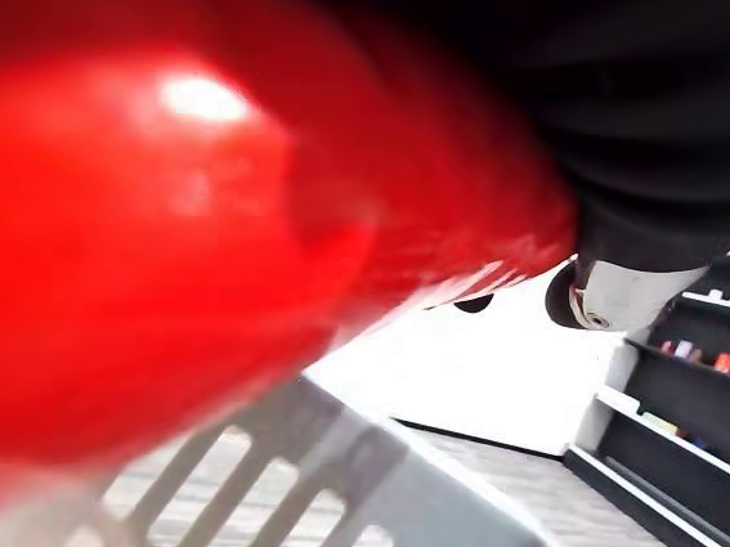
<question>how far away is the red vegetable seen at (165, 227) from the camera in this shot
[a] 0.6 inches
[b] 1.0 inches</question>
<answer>[b]</answer>
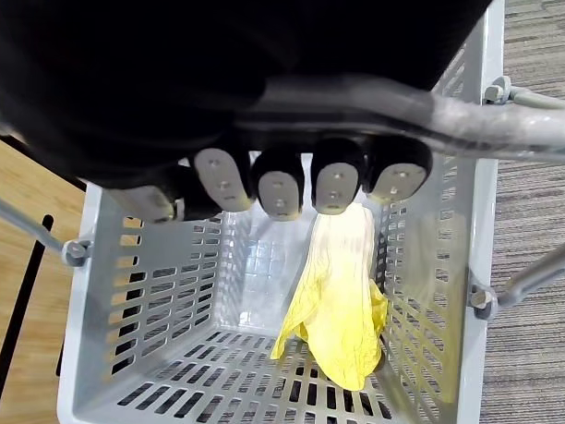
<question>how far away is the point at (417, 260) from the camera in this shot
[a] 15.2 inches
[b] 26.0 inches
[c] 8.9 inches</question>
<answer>[c]</answer>
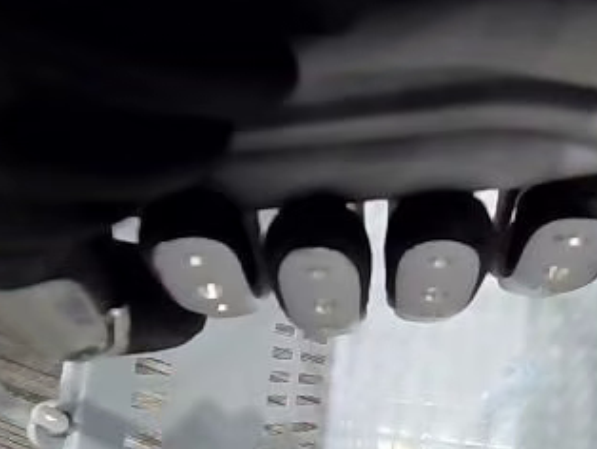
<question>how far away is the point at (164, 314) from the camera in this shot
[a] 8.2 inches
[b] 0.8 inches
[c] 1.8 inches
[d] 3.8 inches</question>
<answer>[d]</answer>
